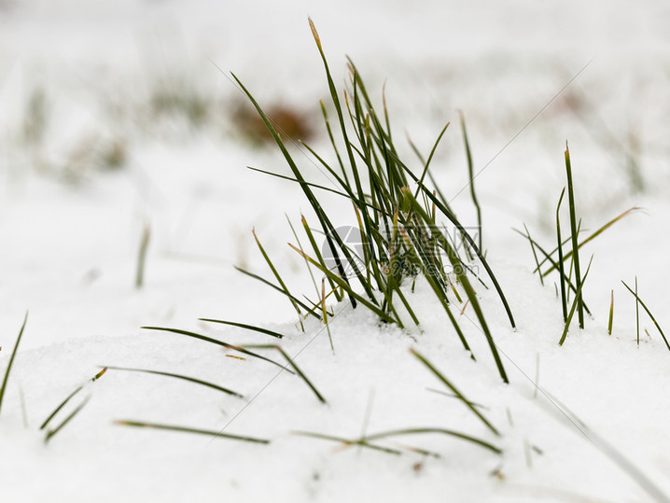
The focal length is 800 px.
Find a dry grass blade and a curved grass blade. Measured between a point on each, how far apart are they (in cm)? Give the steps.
Dry grass blade: at (190, 431), depth: about 23.5 cm
Curved grass blade: at (460, 277), depth: about 26.7 cm
Gap in the image plane: about 9.3 cm
Depth gap = 26.7 - 23.5 = 3.2 cm
Distance = sqrt(gap in the image plane^2 + depth gap^2) = sqrt(9.3^2 + 3.2^2) = 9.8 cm
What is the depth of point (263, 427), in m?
0.250
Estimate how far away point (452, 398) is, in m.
0.260
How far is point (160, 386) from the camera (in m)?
0.273
